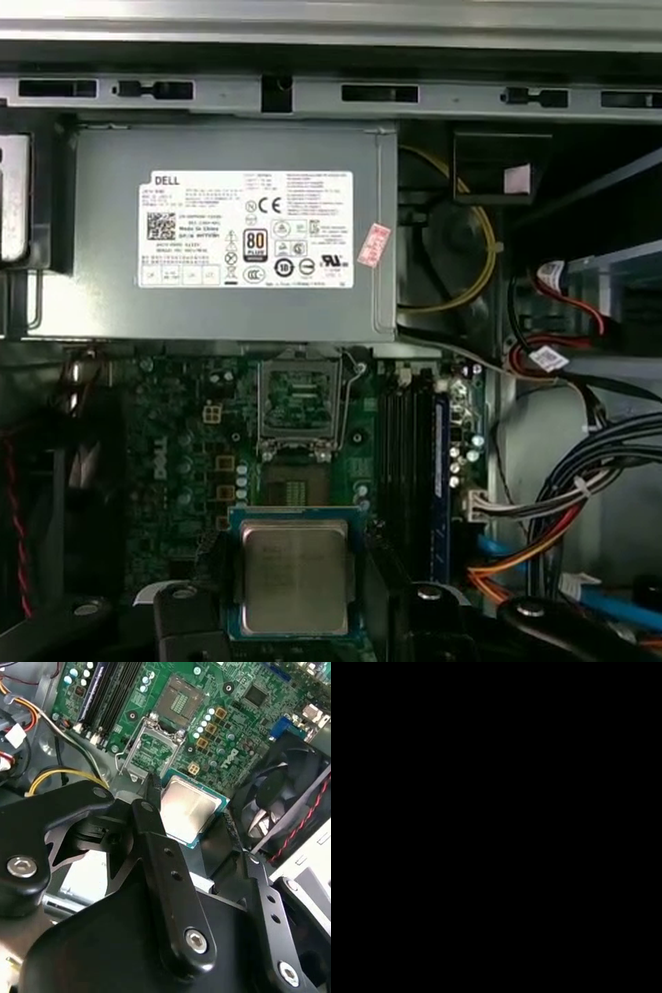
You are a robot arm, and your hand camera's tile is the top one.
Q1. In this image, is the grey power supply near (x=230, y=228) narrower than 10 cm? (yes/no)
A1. Yes.

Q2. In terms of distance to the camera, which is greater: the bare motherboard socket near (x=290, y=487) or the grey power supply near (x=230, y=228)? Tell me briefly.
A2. The bare motherboard socket, by depth.

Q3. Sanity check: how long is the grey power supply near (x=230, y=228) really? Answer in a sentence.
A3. It comes to about 11.1 cm.

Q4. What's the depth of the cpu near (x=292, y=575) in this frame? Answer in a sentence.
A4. The cpu near (x=292, y=575) sits about 15.1 cm away.

